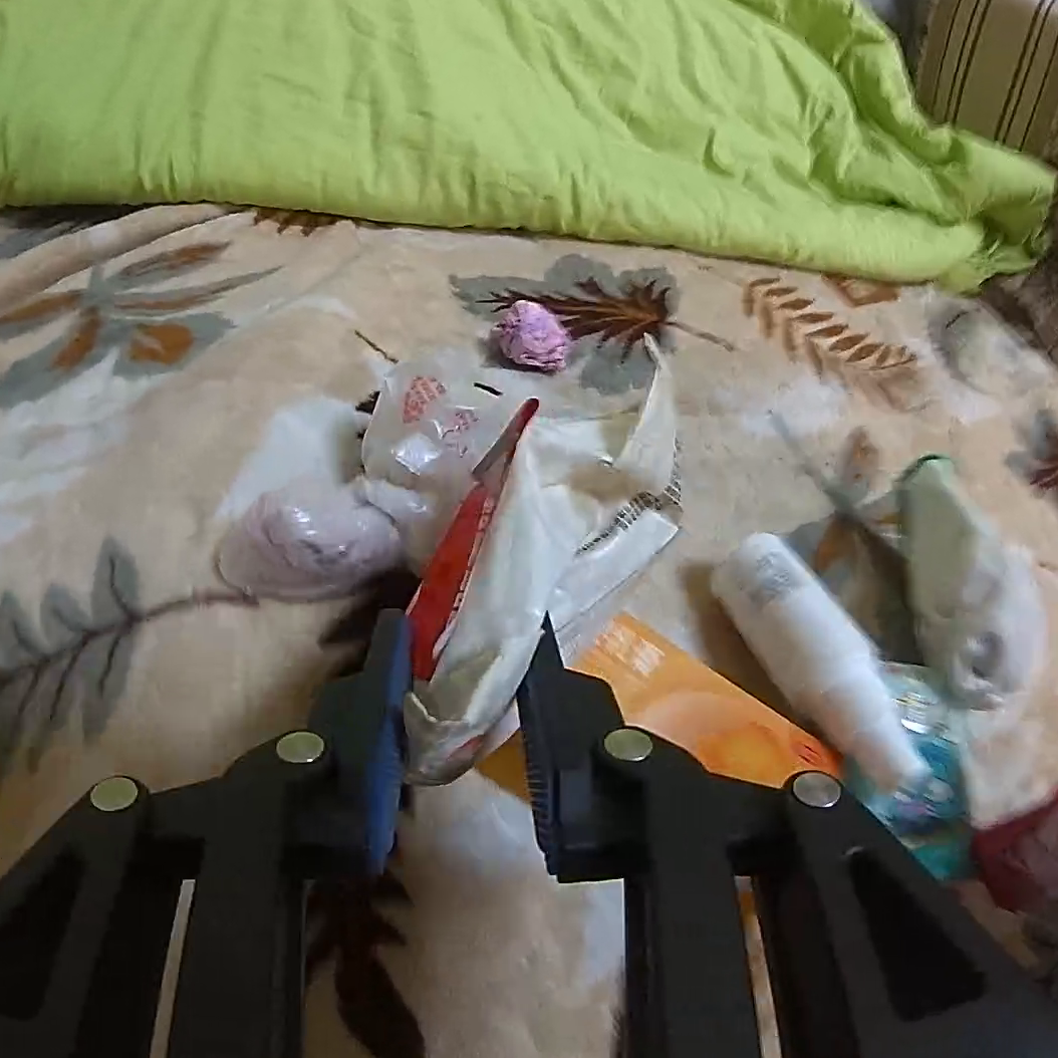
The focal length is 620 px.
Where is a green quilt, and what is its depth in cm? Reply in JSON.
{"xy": [419, 50], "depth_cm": 33.5}
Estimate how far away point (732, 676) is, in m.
0.172
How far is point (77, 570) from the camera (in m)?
0.156
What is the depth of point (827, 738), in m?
0.134
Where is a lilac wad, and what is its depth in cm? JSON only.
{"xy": [307, 548], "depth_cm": 14.4}
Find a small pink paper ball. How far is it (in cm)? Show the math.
Pixel: (530, 333)
Endpoints: (496, 326), (570, 345)
Apparent size = sqrt((570 - 496)**2 + (345 - 326)**2) = 76 px
Actual size ~ 3.3 cm
Depth = focal length * actual size / apparent size = 620 * 3.3 / 76 = 26.9 cm
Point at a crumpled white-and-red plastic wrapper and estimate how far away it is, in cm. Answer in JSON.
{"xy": [519, 542], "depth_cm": 11.6}
